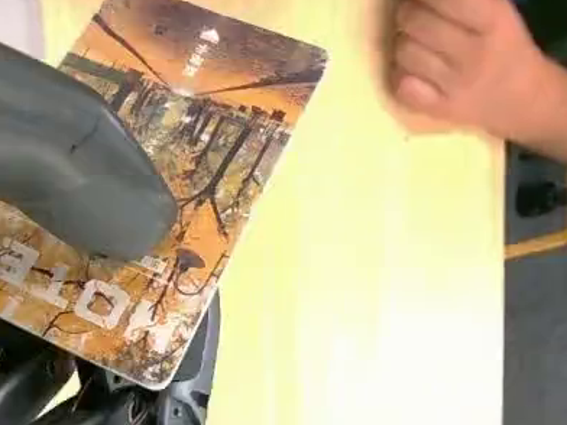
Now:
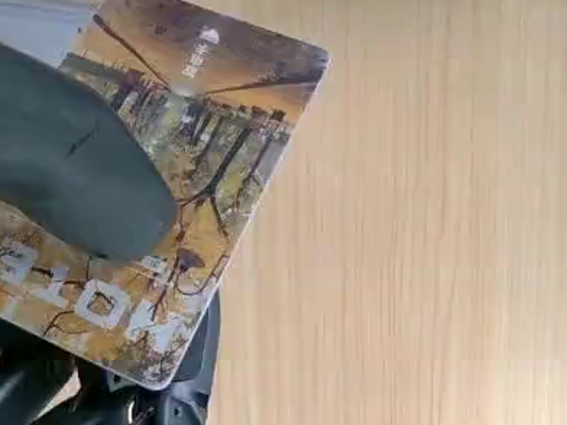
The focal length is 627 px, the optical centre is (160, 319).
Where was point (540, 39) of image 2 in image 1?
[327, 14]
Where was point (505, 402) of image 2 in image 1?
[310, 314]
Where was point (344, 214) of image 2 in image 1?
hidden
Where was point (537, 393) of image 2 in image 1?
[336, 308]
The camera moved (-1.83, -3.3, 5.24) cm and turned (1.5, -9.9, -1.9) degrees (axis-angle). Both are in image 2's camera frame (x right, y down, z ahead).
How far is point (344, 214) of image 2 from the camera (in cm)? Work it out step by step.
In image 1: hidden, so can't triangulate
Depth ≈ 27.4 cm
